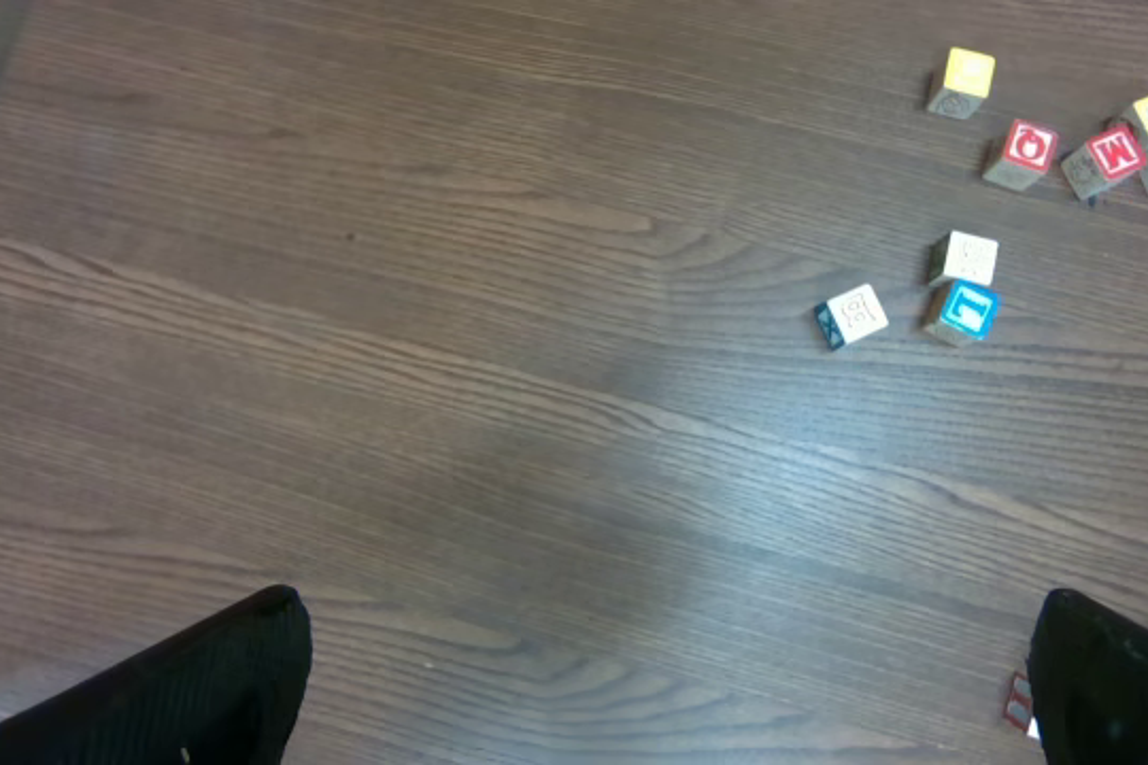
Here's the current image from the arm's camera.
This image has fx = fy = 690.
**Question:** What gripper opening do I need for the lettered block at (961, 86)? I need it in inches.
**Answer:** I'd put it at 1.4 inches.

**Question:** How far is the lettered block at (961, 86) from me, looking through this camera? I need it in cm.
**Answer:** That's 44.9 centimeters.

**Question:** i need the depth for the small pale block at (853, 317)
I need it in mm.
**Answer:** Looks like 427 millimeters.

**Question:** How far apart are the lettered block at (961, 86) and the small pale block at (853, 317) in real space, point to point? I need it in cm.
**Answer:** approx 17.4 centimeters

